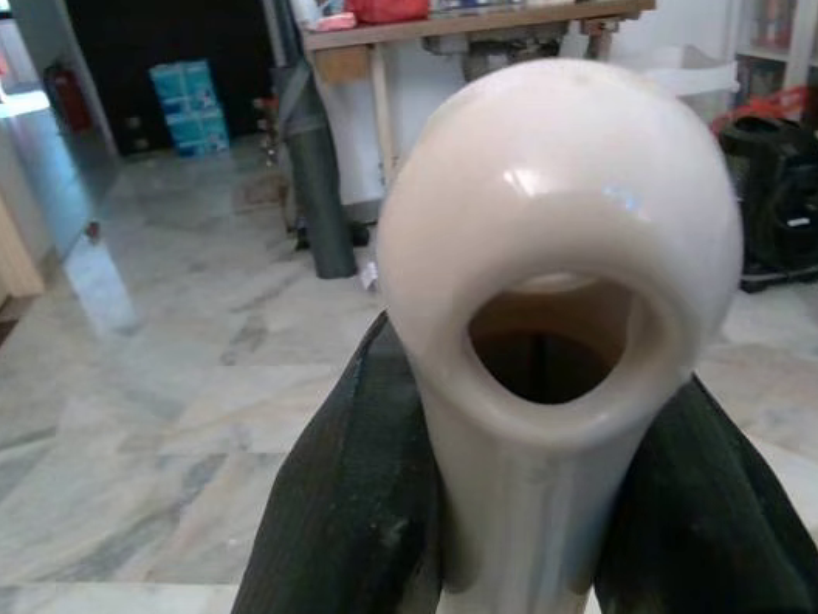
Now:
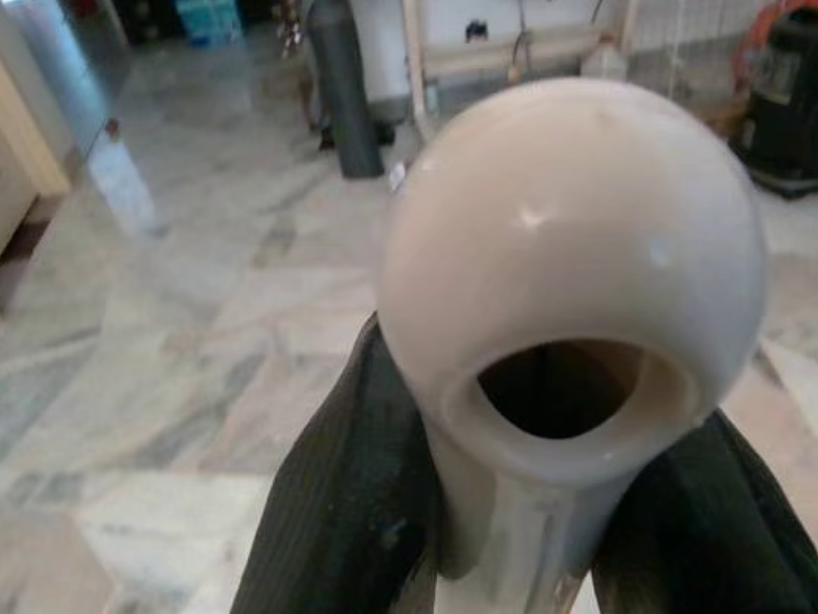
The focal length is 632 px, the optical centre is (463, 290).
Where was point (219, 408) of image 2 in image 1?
[173, 511]
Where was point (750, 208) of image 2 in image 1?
moved
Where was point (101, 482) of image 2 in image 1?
[36, 596]
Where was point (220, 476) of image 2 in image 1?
[168, 585]
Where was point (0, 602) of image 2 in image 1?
out of view
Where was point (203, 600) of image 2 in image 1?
out of view
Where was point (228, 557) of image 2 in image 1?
out of view
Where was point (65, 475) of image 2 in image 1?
out of view
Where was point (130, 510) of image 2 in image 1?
out of view
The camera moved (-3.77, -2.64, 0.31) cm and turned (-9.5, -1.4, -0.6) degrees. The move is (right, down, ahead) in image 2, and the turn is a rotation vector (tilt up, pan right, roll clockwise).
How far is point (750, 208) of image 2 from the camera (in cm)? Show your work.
Same point in image 1: it moved, so can't triangulate
Depth by eye ≈ 6.4 cm
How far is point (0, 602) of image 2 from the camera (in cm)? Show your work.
Same point in image 1: out of view, so can't triangulate
Depth by eye ≈ 95.1 cm
